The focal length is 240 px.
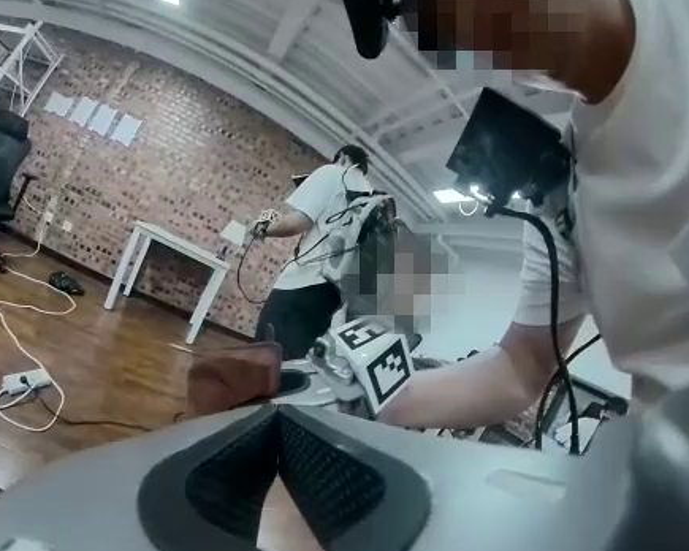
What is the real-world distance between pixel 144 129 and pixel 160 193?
600 mm

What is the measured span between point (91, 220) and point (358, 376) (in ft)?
7.520

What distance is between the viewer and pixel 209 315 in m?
1.870

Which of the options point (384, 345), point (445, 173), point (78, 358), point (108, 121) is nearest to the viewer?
point (384, 345)

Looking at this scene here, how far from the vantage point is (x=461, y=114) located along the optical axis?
5.799 ft

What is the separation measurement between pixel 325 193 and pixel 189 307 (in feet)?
5.545

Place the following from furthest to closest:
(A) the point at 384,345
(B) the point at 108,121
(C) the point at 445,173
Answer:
(C) the point at 445,173 > (B) the point at 108,121 > (A) the point at 384,345

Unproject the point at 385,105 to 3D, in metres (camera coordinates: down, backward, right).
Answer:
(-1.517, -1.974, 0.429)

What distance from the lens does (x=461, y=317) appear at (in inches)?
110.82

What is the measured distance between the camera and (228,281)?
6.354ft

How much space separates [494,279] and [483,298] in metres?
0.259

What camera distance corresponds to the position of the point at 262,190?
2.016 metres

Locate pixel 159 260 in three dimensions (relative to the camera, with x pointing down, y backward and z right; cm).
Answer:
(-15.1, -158.6, -149.9)

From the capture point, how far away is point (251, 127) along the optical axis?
1873 mm

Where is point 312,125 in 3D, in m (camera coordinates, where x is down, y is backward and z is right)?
(-1.422, -2.086, -0.241)

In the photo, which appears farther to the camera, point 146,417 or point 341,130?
point 341,130

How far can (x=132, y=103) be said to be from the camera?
1.269 metres

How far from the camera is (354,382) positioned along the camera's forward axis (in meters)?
0.218

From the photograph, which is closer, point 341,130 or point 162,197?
point 162,197

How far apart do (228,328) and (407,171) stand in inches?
95.36

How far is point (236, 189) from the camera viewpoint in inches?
74.18

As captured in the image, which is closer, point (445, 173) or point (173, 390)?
point (173, 390)

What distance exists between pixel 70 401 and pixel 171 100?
2291 millimetres
